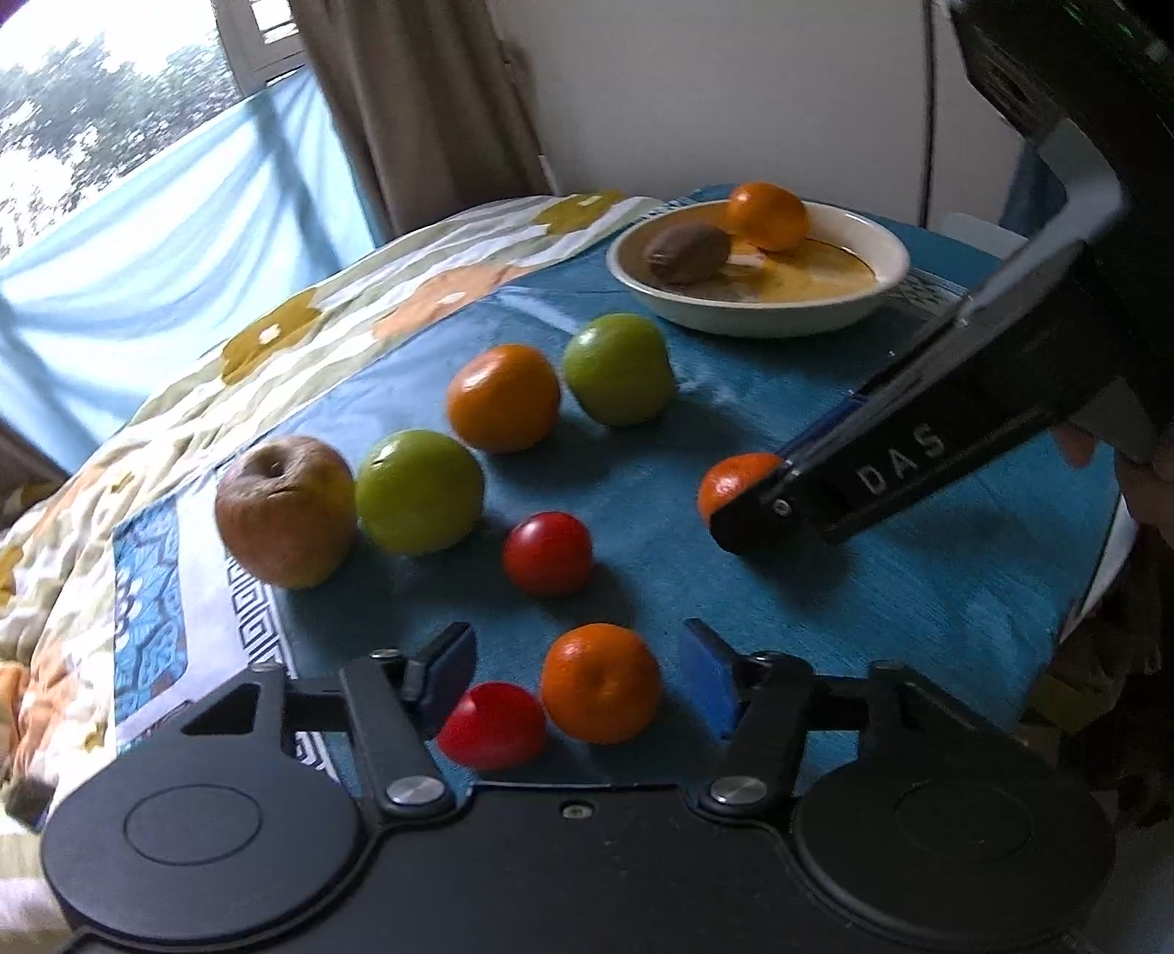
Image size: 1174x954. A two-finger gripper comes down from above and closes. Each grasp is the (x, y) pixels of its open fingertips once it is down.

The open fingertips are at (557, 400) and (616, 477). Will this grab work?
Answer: No

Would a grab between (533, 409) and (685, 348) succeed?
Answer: Yes

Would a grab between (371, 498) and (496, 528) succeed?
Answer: Yes

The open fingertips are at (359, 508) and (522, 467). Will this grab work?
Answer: Yes

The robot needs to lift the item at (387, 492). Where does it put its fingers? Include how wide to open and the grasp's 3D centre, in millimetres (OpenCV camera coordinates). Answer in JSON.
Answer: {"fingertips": [[354, 555], [505, 463]], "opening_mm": 78, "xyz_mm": [-65, 0, 233]}

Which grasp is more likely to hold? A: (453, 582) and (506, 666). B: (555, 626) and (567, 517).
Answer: B

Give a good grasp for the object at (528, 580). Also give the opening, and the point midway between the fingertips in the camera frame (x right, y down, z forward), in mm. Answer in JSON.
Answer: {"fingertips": [[489, 597], [619, 540]], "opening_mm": 55, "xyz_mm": [-9, 23, 211]}

